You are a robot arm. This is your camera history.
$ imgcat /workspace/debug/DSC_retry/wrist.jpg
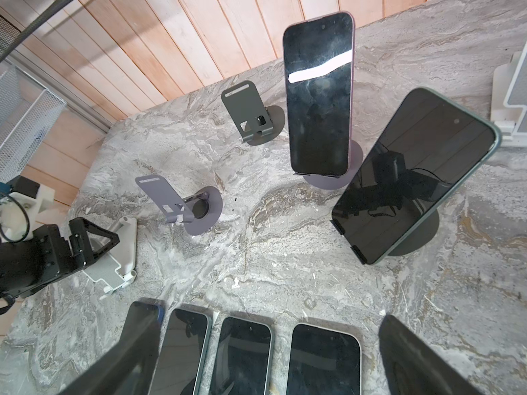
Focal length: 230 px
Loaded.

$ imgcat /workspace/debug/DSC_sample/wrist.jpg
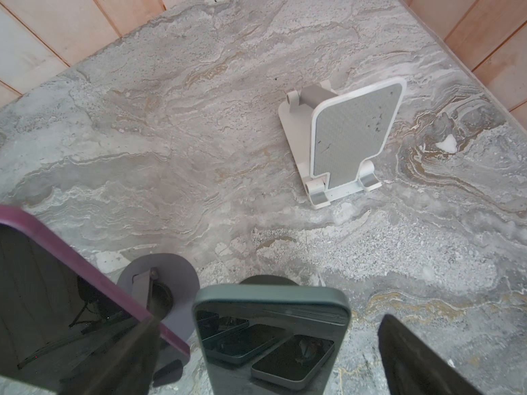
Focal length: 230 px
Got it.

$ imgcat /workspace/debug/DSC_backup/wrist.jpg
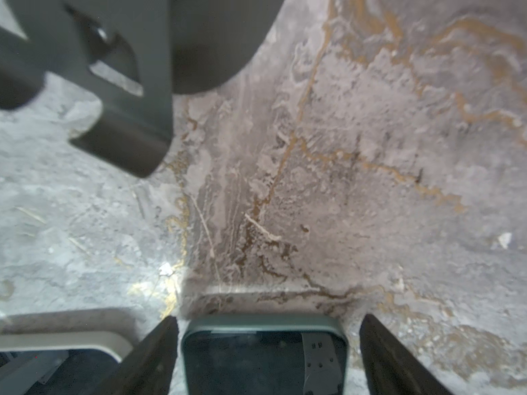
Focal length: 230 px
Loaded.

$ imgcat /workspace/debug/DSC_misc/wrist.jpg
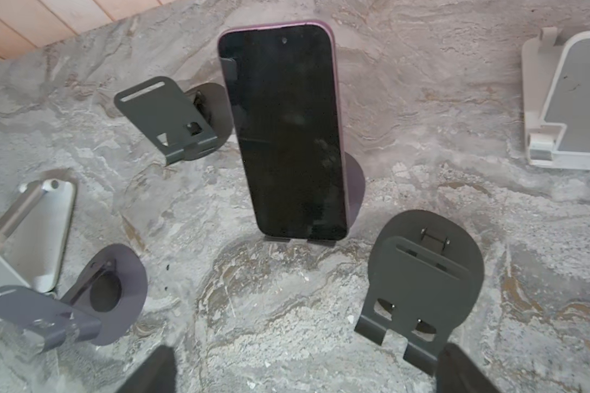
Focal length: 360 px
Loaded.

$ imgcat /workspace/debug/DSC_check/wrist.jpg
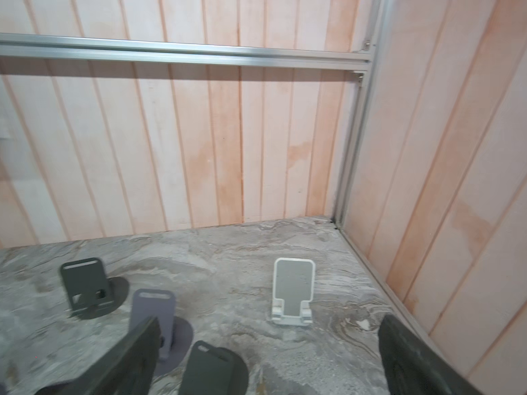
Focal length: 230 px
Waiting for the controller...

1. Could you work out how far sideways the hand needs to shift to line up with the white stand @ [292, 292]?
Right 4.4 centimeters
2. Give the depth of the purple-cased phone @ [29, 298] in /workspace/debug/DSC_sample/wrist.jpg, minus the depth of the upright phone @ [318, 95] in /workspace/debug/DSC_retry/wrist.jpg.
-14.4 centimeters
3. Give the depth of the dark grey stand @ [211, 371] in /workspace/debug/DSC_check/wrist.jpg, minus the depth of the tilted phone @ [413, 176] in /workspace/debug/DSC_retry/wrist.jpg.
8.4 centimeters
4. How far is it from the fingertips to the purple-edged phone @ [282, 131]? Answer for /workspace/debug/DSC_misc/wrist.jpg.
15.3 centimeters
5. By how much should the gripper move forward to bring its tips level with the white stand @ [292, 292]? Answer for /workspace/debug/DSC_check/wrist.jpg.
20.7 centimeters
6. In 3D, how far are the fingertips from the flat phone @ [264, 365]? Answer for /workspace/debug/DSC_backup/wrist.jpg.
1.7 centimeters
